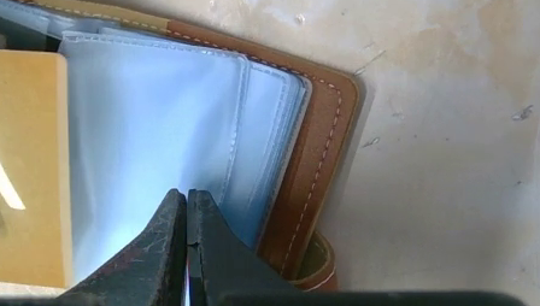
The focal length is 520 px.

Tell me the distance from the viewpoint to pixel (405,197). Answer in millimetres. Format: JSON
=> {"answer_mm": 131}
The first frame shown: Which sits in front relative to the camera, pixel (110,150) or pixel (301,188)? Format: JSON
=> {"answer": "pixel (301,188)"}
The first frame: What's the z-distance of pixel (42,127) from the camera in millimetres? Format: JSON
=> {"answer_mm": 140}
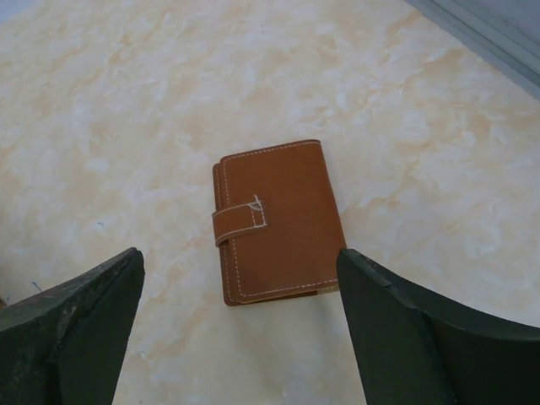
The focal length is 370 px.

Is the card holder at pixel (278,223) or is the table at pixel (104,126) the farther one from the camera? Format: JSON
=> {"answer": "table"}
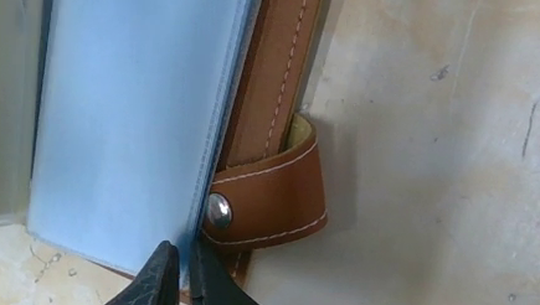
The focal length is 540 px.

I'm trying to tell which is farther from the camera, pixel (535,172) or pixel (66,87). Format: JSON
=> {"answer": "pixel (66,87)"}
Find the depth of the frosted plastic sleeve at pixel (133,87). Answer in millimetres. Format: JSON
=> {"answer_mm": 140}
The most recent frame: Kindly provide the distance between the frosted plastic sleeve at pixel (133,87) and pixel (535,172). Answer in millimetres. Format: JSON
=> {"answer_mm": 97}
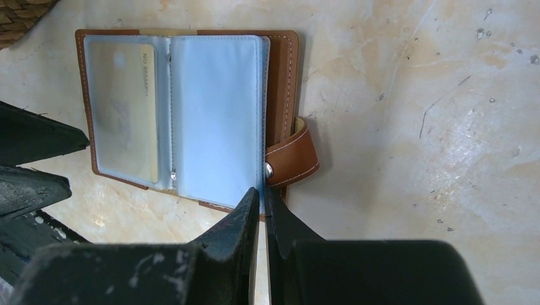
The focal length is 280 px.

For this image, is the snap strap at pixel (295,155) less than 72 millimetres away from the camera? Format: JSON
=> {"answer": false}
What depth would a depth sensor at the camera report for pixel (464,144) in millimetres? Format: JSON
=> {"answer_mm": 116}
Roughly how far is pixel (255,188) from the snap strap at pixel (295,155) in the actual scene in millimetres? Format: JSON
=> {"answer_mm": 29}
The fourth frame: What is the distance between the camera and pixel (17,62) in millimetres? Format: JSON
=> {"answer_mm": 229}
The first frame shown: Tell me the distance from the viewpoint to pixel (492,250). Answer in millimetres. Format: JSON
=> {"answer_mm": 124}
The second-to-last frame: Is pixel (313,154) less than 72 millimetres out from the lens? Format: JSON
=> {"answer": false}
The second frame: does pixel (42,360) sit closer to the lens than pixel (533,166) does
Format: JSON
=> {"answer": true}
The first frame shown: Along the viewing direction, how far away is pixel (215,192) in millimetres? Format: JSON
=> {"answer_mm": 144}
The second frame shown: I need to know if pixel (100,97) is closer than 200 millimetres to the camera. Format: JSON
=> {"answer": false}
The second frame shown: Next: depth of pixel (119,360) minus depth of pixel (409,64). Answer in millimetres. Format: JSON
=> {"answer_mm": -167}
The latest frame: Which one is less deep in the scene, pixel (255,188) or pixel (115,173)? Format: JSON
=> {"answer": "pixel (255,188)"}
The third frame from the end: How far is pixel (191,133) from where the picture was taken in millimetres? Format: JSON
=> {"answer_mm": 300}
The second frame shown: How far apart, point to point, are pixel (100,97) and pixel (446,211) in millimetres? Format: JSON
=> {"answer_mm": 312}
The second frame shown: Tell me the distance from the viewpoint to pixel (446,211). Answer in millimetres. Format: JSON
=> {"answer_mm": 233}
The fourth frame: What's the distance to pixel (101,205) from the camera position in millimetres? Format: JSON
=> {"answer_mm": 227}
